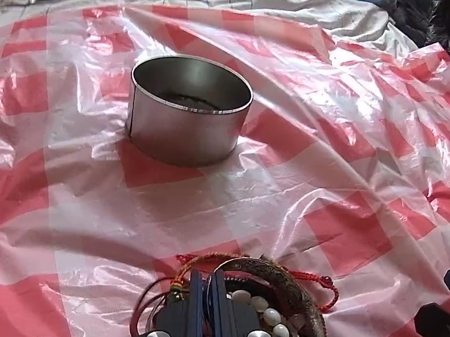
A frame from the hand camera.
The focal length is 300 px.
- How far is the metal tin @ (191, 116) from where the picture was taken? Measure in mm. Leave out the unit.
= 195
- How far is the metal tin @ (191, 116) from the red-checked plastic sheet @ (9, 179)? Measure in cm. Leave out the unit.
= 14.1
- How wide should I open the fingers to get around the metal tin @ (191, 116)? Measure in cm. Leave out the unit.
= 8.8
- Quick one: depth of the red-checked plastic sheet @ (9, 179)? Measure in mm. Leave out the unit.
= 188
